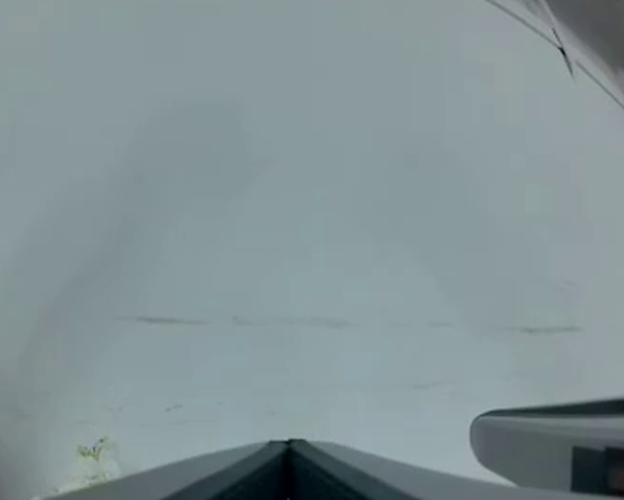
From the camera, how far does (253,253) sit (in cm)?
40.3

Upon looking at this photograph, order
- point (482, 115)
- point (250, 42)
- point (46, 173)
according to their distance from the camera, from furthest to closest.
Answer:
point (482, 115), point (250, 42), point (46, 173)

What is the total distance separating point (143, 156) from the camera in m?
0.386

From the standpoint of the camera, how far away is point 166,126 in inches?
15.89

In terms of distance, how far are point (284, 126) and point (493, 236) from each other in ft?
1.412

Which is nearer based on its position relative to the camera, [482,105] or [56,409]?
[56,409]

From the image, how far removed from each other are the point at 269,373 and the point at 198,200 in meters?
0.269

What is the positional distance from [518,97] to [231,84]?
690mm

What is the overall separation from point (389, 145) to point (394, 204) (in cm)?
10.8

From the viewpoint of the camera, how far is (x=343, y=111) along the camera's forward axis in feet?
1.600

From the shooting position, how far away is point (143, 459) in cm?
30.0

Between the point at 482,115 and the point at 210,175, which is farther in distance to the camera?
the point at 482,115

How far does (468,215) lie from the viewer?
1.696 feet

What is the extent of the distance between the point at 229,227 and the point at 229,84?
24.6 centimetres

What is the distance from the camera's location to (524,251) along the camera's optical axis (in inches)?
21.37

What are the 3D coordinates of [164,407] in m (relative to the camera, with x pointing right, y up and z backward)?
(-0.205, -0.216, -0.328)

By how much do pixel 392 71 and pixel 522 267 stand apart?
462 millimetres

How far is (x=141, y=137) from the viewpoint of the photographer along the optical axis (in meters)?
0.390

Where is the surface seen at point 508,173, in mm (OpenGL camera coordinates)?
(419, 175, -571)

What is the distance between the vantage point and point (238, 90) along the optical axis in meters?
0.446

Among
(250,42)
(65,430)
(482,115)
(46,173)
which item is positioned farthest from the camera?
(482,115)

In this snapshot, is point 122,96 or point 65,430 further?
point 122,96

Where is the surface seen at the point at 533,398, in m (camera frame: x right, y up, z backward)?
(0.492, -0.295, -0.495)
